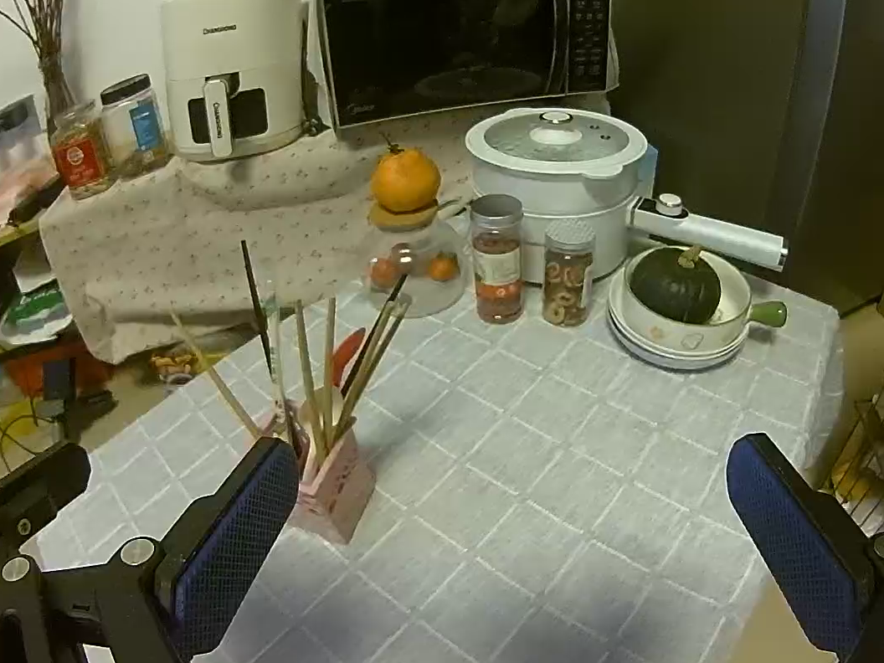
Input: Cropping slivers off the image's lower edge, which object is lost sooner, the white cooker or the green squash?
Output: the green squash
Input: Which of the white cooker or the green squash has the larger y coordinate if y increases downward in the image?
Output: the green squash
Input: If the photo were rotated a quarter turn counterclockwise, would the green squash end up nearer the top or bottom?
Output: top
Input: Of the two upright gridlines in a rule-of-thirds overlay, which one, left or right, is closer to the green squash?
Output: right
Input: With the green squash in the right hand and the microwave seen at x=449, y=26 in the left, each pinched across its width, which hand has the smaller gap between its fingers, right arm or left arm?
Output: right arm
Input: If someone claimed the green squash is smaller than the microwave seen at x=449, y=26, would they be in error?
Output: no
